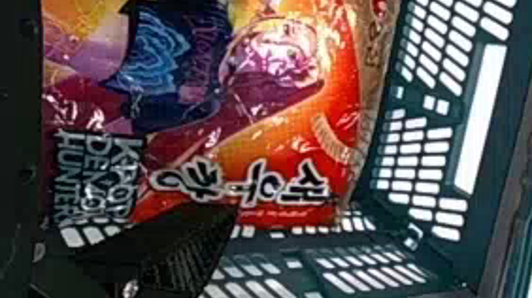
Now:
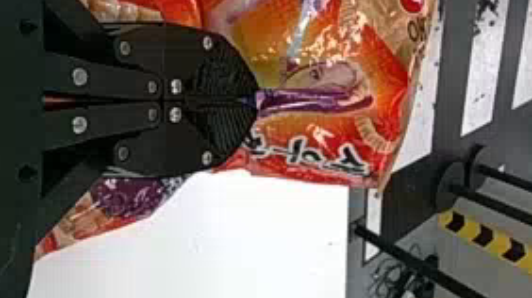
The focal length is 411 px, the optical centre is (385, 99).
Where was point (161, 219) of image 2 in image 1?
out of view
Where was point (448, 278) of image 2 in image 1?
out of view
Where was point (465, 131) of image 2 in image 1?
out of view
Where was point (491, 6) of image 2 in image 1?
out of view
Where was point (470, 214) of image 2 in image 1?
out of view
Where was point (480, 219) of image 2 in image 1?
out of view
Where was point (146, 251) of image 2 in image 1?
out of view
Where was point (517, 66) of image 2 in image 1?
out of view
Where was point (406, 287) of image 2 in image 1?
out of view
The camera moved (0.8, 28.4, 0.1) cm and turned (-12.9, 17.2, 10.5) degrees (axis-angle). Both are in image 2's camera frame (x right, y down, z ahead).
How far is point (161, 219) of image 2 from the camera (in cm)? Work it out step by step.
Match in image 1: out of view, so can't triangulate
Estimated depth ~ 37.4 cm
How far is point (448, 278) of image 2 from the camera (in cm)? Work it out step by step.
Match in image 1: out of view, so can't triangulate
Estimated depth ~ 160.3 cm
